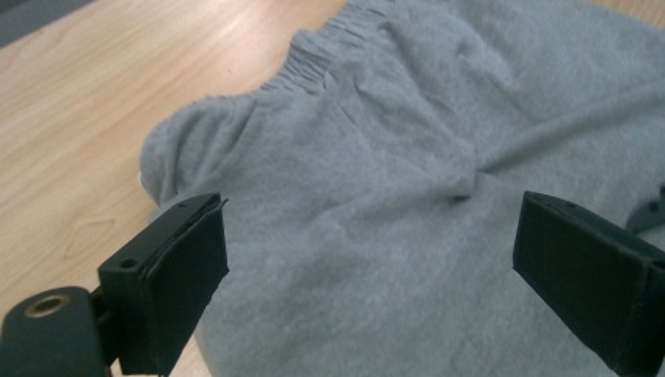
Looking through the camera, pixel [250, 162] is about 0.188 meters away.
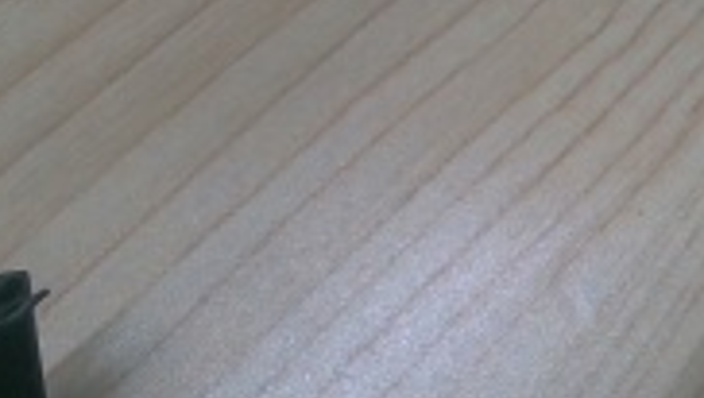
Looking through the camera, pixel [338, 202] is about 0.113 meters away.
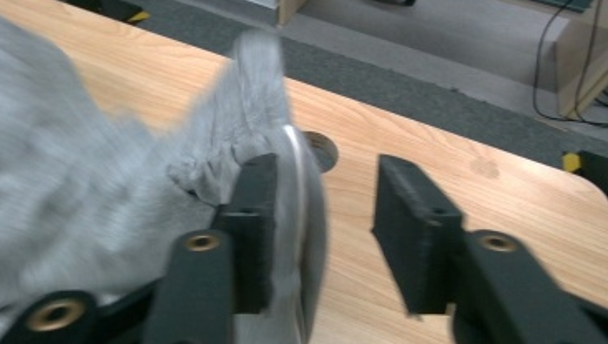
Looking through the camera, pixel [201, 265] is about 0.062 meters away.
